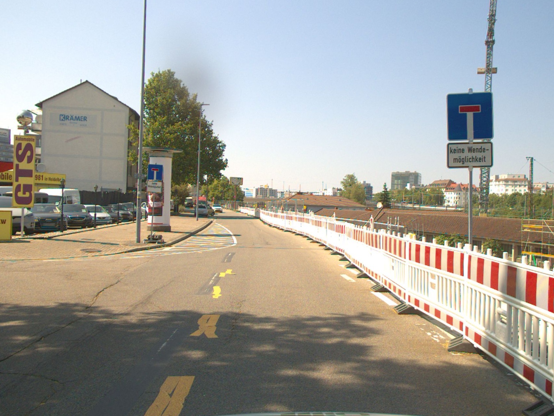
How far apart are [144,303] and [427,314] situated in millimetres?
4373

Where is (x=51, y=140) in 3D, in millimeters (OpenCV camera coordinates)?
(-27240, -7789, 68338)

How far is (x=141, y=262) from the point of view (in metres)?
16.0

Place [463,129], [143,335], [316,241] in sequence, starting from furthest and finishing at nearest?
[316,241] > [463,129] > [143,335]

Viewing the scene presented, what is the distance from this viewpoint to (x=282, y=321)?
24.6ft

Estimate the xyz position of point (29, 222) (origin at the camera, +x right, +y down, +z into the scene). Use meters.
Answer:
(-10.34, 0.57, 23.74)

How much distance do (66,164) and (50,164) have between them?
1.88 metres

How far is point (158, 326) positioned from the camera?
7138 mm

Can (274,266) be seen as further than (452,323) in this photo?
Yes

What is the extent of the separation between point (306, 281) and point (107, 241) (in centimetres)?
1270

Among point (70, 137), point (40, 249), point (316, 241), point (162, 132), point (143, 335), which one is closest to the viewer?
point (143, 335)

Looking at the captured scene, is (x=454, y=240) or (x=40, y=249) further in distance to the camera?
(x=454, y=240)

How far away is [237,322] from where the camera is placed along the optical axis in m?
7.42

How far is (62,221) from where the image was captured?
28692mm

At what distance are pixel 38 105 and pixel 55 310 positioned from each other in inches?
2608

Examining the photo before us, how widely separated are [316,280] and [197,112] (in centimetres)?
6177

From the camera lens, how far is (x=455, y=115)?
732 centimetres

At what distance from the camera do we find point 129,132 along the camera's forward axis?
70799mm

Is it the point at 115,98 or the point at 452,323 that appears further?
the point at 115,98

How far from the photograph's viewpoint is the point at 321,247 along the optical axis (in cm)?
2227

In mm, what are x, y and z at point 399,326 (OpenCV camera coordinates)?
(1615, 1479, 7320)

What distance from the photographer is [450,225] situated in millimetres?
67158

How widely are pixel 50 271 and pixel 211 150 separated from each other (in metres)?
59.6
